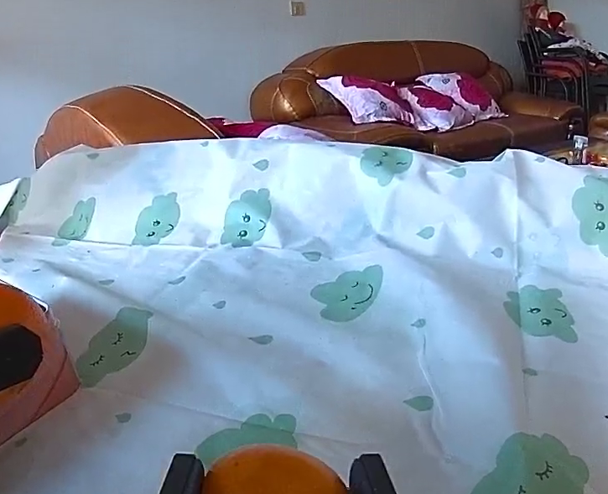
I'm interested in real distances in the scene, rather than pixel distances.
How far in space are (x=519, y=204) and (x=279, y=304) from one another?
0.192m

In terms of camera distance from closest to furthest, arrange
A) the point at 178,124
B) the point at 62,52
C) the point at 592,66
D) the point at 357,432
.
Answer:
the point at 357,432 < the point at 178,124 < the point at 62,52 < the point at 592,66

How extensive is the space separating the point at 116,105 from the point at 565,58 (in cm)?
344.9

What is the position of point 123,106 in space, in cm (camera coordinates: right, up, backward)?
(-52.7, 43.7, -144.1)

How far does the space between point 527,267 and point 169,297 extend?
0.829ft

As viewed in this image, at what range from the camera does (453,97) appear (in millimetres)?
2873

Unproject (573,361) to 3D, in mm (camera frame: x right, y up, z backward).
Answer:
(145, -55, -243)

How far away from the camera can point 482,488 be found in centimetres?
17.1

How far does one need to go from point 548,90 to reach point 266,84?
92.47 inches

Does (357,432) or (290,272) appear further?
(290,272)

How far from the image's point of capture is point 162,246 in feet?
1.411

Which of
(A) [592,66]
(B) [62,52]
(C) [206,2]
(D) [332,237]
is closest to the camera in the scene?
(D) [332,237]

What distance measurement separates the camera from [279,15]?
9.210 feet

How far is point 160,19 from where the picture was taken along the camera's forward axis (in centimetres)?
242.3

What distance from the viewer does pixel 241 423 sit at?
22.2 centimetres

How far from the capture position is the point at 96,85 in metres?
2.331

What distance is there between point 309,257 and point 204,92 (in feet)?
8.202

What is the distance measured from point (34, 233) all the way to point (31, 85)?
6.822ft

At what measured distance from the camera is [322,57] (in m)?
2.820

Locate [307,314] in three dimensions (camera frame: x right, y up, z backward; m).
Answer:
(0.002, -0.040, -0.309)

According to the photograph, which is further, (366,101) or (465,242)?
(366,101)

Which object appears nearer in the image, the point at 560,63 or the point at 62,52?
the point at 62,52

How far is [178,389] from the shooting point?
249 millimetres
